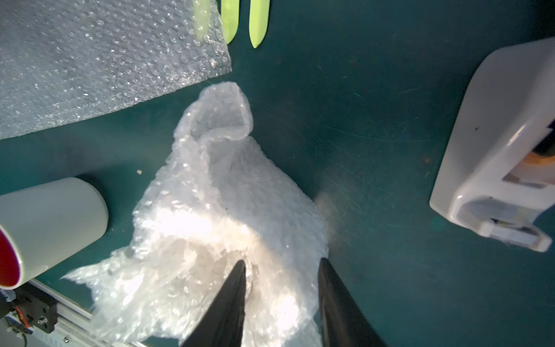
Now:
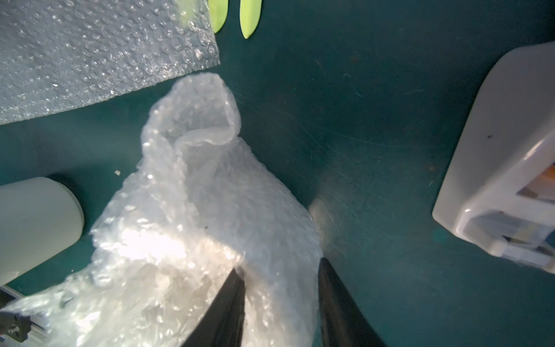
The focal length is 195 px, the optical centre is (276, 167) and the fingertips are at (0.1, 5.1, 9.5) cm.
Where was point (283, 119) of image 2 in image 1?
[289, 119]
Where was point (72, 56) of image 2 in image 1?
[101, 69]
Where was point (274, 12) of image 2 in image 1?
[279, 24]
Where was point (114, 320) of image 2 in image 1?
[152, 286]
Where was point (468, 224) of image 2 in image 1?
[461, 209]
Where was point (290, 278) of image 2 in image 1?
[298, 251]
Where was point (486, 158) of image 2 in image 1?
[474, 147]
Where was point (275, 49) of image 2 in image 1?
[280, 56]
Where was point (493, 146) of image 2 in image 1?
[480, 137]
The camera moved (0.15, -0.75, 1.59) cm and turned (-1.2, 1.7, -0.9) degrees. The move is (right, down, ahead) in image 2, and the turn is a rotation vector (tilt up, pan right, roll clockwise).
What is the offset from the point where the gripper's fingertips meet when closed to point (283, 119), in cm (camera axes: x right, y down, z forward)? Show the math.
In image 1: (289, 119)
Lens distortion: small
Without the rotation = (289, 119) rotated by (1.2, -1.7, 0.9) degrees = (284, 115)
Parallax in y = 115 - 119 = -4 px, too small to triangulate
Depth ≈ 15.9 cm
Right of the camera ≈ 0.6 cm
Down from the camera ≈ -3.7 cm
Offset = (right, down, depth) - fingertips = (0.6, -3.7, 15.9) - (0.1, 5.1, 9.5) = (0.5, -8.8, 6.4) cm
Between the fingers? no
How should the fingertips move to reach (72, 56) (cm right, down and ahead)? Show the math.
In image 1: (101, 69)
Lens distortion: small
Without the rotation = (101, 69) rotated by (1.2, -1.7, 0.9) degrees = (90, 58)
Parallax in x = 90 - 72 = 18 px
Pixels from centre = 90 - 276 = -186 px
Depth = (focal length × move right - pixels from centre × move ahead) / parallax = (195 × 0.15 - (-186) × 1.59) / 18 = (29.25 - (-295.74)) / 18 = 324.99 / 18 = 18.1 cm
Right of the camera ≈ -19.1 cm
Down from the camera ≈ -9.6 cm
Offset = (right, down, depth) - fingertips = (-19.1, -9.6, 18.1) - (0.1, 5.1, 9.5) = (-19.2, -14.7, 8.6) cm
Between the fingers? no
